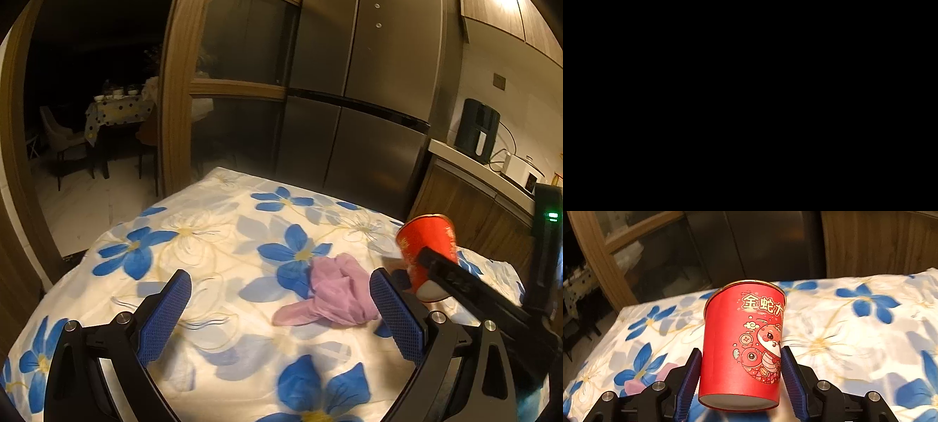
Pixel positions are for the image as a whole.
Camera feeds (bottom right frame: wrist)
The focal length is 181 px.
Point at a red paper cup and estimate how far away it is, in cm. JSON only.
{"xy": [743, 346], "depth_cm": 10.3}
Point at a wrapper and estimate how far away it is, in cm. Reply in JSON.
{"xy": [630, 388], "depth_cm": 14.7}
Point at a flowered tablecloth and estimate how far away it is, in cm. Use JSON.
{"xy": [876, 341], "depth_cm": 14.3}
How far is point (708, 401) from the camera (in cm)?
10.1
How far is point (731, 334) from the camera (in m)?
0.109
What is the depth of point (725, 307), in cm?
12.3
